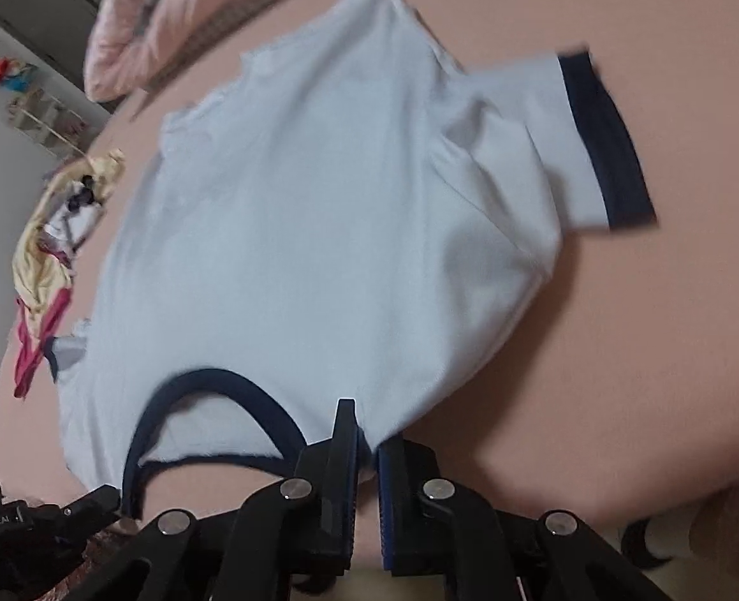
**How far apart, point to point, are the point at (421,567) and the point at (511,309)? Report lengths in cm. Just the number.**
8.8

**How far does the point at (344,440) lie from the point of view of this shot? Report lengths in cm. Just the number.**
10.1

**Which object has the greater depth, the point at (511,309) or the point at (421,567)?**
point at (511,309)

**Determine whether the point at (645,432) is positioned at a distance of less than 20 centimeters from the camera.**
yes

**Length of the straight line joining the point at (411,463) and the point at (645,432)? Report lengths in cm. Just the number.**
7.9

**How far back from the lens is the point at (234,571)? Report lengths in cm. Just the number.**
5.3

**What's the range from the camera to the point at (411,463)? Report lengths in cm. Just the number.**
9.6

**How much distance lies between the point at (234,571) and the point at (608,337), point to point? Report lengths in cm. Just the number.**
12.9

